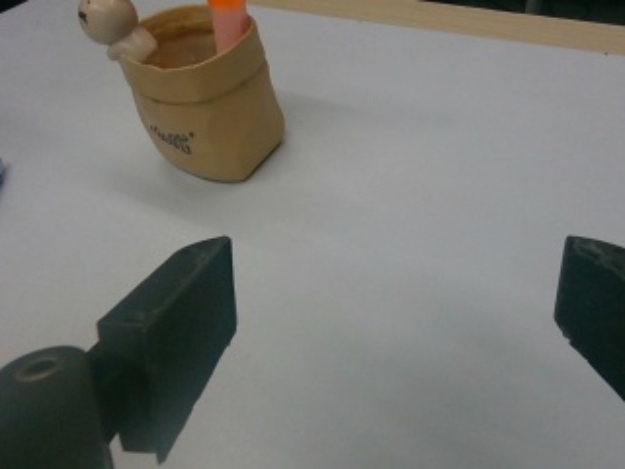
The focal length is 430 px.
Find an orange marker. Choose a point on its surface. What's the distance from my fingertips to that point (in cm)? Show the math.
Where the fingertips would meet: at (390, 258), depth ~ 11.2 cm
Orange marker: at (229, 22), depth ~ 20.7 cm
Ahead = object depth - fingertip depth = 20.7 - 11.2 = 9.5 cm
Right of the fingertips ~ -7.1 cm
Down from the fingertips ~ -11.0 cm
Distance = sqrt(ahead**2 + right**2 + down**2) = sqrt(9.5**2 + (-7.1)**2 + (-11.0)**2) = 16.2 cm
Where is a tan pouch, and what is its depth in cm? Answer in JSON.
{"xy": [206, 104], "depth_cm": 21.4}
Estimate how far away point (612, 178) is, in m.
0.231
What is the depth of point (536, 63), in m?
0.307
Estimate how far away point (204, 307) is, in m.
0.081
